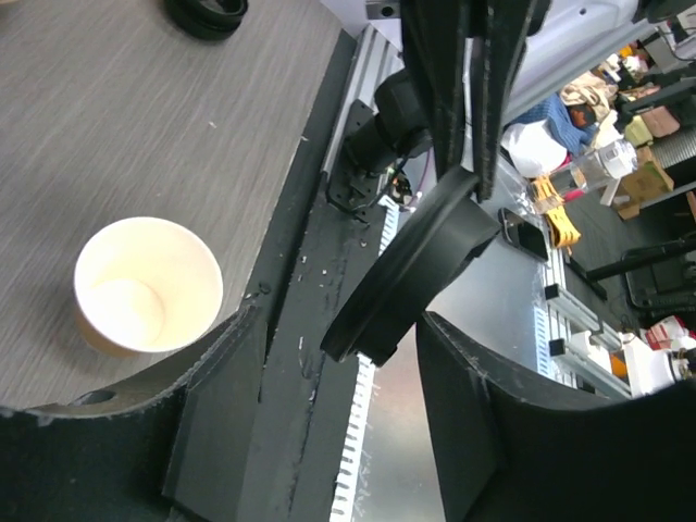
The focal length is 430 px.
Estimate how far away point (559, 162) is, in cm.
88.6
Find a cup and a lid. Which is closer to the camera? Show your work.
Cup: at (148, 277), depth ~ 33.0 cm
Lid: at (617, 157), depth ~ 75.1 cm
Comparison: 33.0 < 75.1
Answer: cup
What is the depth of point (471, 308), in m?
0.64
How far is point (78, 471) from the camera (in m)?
0.05
